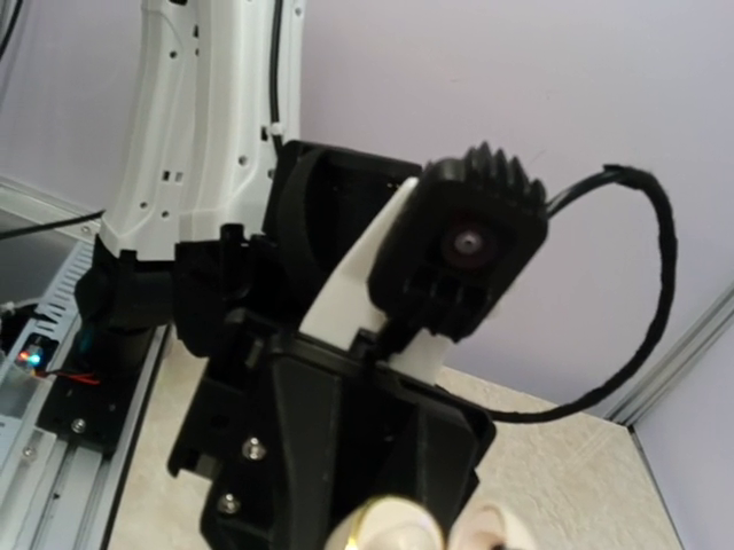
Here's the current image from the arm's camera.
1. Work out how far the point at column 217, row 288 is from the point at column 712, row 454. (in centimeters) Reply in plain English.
The vector from the point at column 217, row 288 to the point at column 712, row 454 has a length of 78.2 centimeters.
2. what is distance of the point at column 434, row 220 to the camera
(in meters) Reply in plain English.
From the lens, the point at column 434, row 220 is about 0.147 meters away.
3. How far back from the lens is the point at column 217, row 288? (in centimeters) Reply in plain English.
The point at column 217, row 288 sits 29.2 centimeters from the camera.
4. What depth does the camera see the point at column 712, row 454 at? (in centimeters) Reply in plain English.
The depth of the point at column 712, row 454 is 75.0 centimeters.
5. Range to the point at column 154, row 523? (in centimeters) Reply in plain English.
In camera coordinates, the point at column 154, row 523 has a depth of 42.4 centimeters.
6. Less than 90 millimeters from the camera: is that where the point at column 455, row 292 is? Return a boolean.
False
